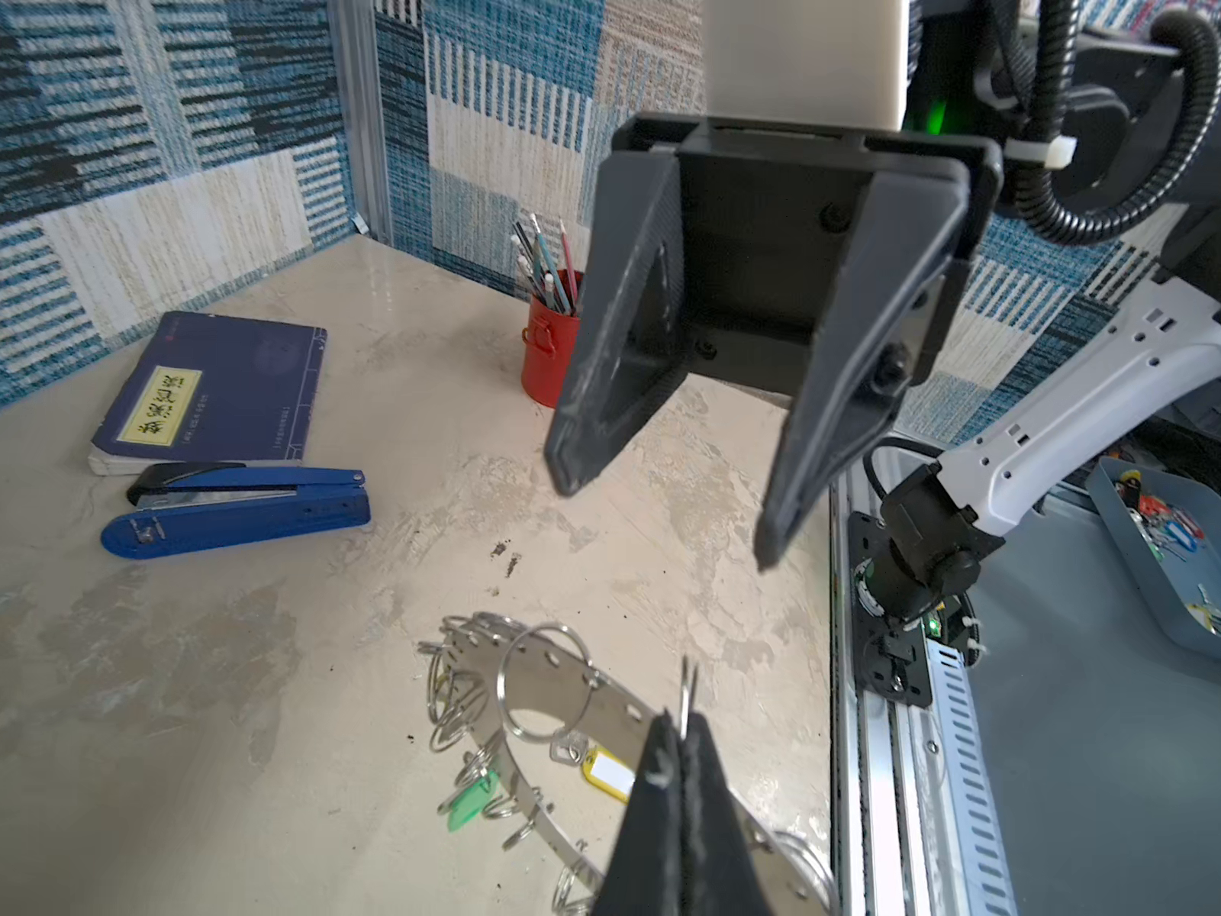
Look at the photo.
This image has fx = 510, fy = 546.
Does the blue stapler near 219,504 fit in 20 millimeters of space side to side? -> No
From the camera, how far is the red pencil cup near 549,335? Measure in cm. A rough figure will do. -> I'd estimate 53 centimeters.
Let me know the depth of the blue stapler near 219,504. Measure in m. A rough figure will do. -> Roughly 0.37 meters.
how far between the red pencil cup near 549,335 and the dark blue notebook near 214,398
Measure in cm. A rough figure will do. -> Looks like 30 centimeters.
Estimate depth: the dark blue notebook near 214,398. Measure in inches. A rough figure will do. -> Somewhere near 18 inches.
